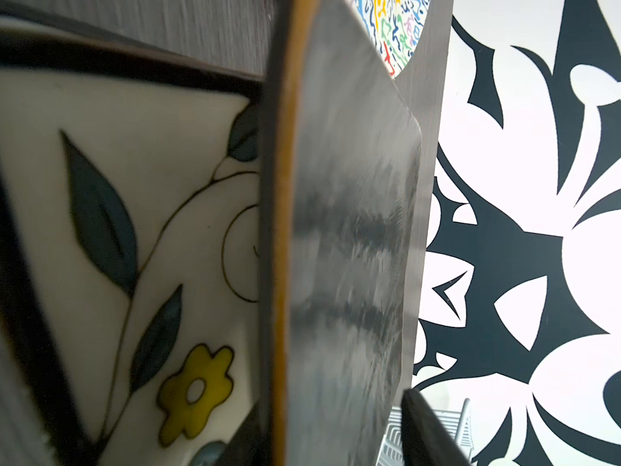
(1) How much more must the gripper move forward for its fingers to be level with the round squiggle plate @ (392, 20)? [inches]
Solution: 9.0 in
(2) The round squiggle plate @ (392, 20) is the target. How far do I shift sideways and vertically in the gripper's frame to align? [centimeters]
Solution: right 4.8 cm, up 13.7 cm
